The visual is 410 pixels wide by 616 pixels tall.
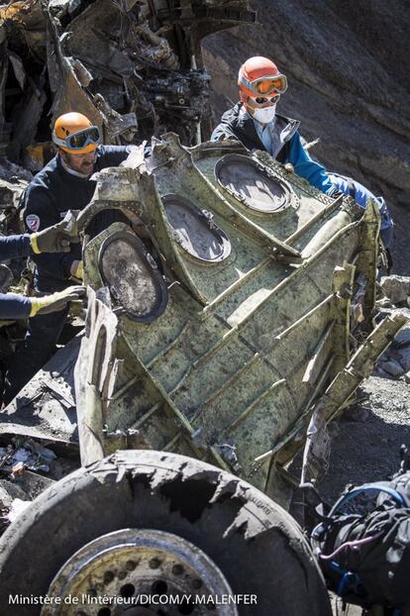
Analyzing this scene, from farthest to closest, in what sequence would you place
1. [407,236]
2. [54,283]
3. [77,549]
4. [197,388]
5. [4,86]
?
[407,236] → [4,86] → [54,283] → [197,388] → [77,549]

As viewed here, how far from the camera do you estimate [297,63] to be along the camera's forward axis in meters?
14.7

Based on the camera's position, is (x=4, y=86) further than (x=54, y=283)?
Yes

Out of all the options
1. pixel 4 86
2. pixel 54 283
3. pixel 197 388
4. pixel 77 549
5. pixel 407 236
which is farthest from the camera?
pixel 407 236

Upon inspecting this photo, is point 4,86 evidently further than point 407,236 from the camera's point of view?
No

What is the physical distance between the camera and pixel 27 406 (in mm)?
5809

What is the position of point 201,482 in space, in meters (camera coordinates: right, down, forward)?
(-0.01, 0.69, 3.82)

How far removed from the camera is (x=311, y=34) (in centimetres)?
1483

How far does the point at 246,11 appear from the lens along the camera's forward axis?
1141 centimetres

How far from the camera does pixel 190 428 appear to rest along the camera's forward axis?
205 inches

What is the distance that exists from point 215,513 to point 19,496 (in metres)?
1.79

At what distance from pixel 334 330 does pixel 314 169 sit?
176cm

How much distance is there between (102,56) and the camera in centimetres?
1067

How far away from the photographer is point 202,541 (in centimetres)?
372

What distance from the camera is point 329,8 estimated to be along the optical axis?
1566cm

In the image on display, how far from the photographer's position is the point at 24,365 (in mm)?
6703

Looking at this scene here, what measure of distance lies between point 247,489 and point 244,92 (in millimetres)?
4945

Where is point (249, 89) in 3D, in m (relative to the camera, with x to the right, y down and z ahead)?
(0.37, -1.81, 7.99)

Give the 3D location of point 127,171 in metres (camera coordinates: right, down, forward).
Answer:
(-0.46, -0.80, 5.69)

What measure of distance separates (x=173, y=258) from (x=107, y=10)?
18.6 feet

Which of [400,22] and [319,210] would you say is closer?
[319,210]

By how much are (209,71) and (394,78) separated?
118 inches

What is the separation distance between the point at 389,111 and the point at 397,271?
3.40 meters
